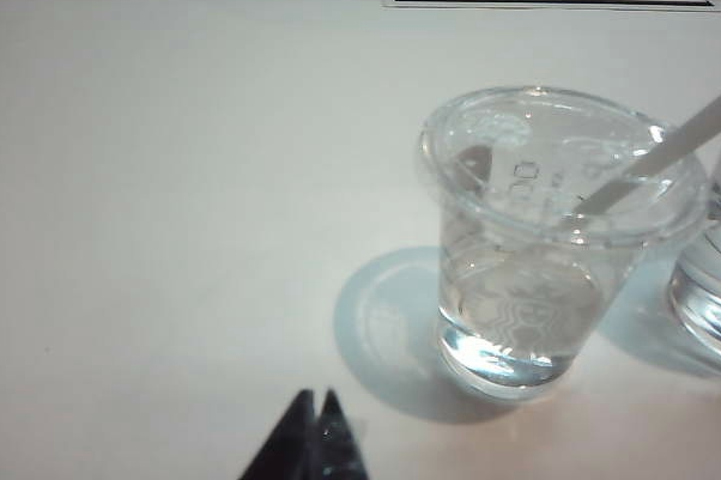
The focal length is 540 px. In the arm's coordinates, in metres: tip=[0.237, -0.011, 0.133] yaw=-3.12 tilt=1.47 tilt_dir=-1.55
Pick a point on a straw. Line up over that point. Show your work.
Straw: at (684, 138)
Going straight down, the gripper lands: below the picture
Gap right in the picture ≈ 0.105 m
Gap up in the picture ≈ 0.094 m
Picture right, in the arm's axes = (cos(yaw), sin(yaw)) = (cos(-3.12), sin(-3.12)) = (-1.000, -0.022)
Picture up, in the arm's axes = (-sin(yaw), cos(yaw)) = (0.022, -1.000)
Move = gap right × picture right + gap up × picture up = 0.105 × (-1.000, -0.022) + 0.094 × (0.022, -1.000) = (-0.103, -0.096) m
New position = tip + move = (0.237, -0.011) + (-0.103, -0.096) = (0.134, -0.107) m
Length of the move = √((-0.103)² + (-0.096)²) = 0.141 m
Lined up before moving (within 0.02 m)? 0.141 ≥ 0.02, so no
